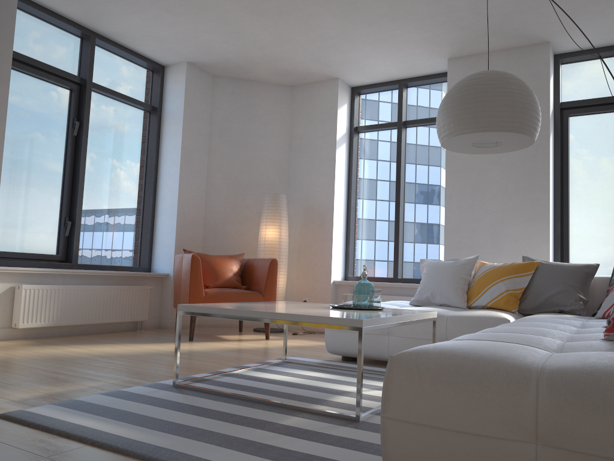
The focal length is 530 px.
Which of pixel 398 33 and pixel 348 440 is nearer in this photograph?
pixel 348 440

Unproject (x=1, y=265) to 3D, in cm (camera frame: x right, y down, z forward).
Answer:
(-261, 29, 455)

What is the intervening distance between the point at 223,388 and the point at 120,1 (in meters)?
3.68

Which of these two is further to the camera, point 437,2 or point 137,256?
point 137,256

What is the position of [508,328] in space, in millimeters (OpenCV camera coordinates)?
(892, 432, 2359)

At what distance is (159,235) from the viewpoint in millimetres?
5980

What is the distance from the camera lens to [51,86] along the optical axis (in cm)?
510

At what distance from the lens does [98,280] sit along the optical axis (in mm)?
5163

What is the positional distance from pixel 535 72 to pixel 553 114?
472 mm

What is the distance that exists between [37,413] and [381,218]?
4.73m

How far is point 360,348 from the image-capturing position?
230 cm

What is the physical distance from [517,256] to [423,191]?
55.8 inches

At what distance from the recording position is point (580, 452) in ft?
4.10

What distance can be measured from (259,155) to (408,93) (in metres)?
1.94

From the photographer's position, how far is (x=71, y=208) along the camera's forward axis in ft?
17.1

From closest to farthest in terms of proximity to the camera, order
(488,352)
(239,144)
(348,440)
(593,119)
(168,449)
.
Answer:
(488,352) → (168,449) → (348,440) → (593,119) → (239,144)

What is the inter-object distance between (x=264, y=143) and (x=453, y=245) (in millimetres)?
2589

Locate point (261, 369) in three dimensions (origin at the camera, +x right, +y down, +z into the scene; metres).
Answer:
(-0.29, 0.90, 3.44)

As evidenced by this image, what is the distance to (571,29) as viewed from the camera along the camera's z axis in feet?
16.1

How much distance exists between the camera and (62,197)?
519cm

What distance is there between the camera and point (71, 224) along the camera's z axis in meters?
5.20

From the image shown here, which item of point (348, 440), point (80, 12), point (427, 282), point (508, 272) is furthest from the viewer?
point (80, 12)
